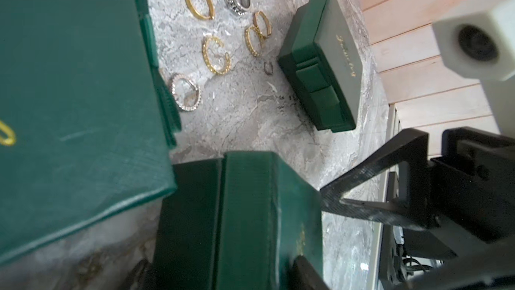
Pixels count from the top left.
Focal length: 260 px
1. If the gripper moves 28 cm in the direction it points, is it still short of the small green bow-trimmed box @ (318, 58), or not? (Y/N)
N
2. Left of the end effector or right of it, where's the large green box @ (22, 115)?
left
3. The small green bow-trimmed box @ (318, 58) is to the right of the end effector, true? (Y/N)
Y
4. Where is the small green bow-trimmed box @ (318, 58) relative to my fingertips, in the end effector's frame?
right: 6.9 cm / up: 4.5 cm / forward: 11.9 cm
